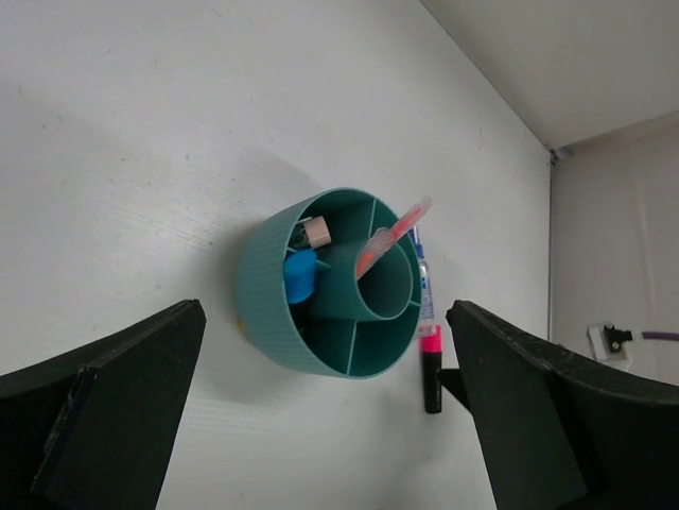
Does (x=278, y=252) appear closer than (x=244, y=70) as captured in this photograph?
Yes

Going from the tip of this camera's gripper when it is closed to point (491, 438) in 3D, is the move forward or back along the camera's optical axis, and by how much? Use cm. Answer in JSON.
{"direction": "back", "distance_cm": 3.9}

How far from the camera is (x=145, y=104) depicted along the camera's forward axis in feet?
1.07

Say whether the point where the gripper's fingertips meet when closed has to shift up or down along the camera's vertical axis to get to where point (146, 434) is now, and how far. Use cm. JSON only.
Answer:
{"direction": "down", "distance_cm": 2.9}

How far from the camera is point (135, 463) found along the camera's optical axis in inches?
3.97

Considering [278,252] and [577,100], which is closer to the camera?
[278,252]

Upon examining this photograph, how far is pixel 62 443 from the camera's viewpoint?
0.07 metres

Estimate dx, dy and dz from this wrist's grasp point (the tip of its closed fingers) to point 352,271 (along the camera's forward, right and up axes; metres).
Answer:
(0.140, 0.013, 0.009)

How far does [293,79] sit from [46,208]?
0.27 metres

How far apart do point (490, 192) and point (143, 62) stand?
0.54 m

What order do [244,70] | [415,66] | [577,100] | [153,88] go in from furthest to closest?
1. [577,100]
2. [415,66]
3. [244,70]
4. [153,88]

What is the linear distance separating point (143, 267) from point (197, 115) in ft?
0.46

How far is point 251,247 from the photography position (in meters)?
0.33

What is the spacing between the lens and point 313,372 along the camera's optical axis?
312 mm

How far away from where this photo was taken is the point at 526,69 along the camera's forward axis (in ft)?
2.36

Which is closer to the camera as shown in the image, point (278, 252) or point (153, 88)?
point (278, 252)

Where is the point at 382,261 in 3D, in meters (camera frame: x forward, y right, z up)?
(0.337, 0.032, -0.001)

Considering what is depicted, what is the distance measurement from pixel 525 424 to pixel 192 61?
37.9cm

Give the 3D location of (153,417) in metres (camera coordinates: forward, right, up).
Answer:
(0.110, -0.051, -0.042)

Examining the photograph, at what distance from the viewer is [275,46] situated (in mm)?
421

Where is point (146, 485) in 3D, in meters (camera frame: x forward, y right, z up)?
(0.107, -0.051, -0.058)

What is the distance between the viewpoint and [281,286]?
275 mm

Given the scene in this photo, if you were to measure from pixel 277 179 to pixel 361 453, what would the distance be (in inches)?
11.30

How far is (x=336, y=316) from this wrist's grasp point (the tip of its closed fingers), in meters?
0.17

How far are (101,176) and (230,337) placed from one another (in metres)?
0.16

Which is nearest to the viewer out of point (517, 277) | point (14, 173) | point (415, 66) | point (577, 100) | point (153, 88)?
point (14, 173)

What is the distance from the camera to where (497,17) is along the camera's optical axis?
0.64m
